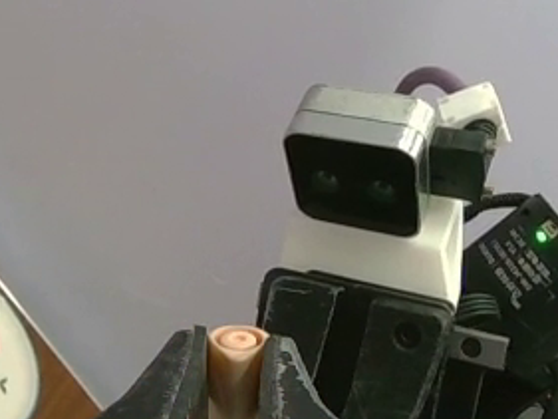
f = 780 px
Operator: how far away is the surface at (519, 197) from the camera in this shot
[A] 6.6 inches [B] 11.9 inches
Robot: B
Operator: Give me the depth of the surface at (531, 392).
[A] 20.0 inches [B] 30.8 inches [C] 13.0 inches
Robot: C
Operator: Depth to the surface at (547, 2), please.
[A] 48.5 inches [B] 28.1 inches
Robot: B
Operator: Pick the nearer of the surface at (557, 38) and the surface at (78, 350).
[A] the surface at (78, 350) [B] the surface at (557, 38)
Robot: B
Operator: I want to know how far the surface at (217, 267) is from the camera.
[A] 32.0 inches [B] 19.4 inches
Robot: A
